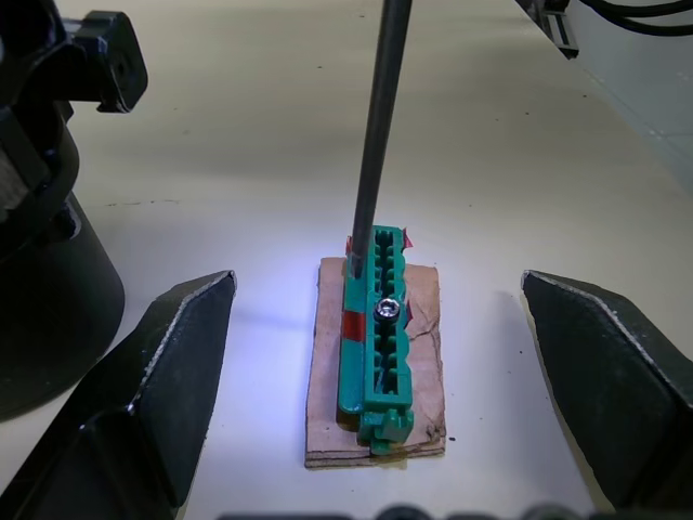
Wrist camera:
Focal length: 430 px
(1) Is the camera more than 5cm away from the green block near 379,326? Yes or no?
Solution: yes
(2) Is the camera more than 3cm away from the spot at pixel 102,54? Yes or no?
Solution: yes
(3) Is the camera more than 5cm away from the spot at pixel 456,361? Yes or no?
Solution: yes
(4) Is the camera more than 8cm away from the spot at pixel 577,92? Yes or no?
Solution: yes
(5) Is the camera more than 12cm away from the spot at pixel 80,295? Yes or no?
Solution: no
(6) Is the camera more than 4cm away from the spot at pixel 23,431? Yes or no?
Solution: yes
